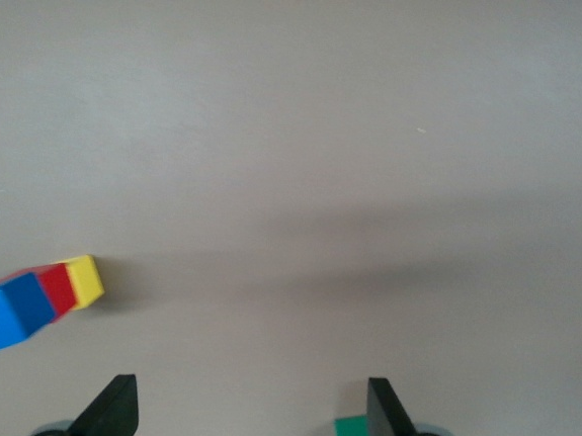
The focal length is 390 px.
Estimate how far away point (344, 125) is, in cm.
42.9
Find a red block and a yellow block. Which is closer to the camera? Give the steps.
Red block: pixel (52, 277), depth ≈ 38.4 cm
Yellow block: pixel (81, 268), depth ≈ 43.3 cm
Depths: 38.4 < 43.3
Closer: red block
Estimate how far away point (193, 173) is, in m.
0.437
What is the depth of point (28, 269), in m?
0.450
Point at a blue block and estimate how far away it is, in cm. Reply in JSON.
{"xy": [4, 314], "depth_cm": 32.2}
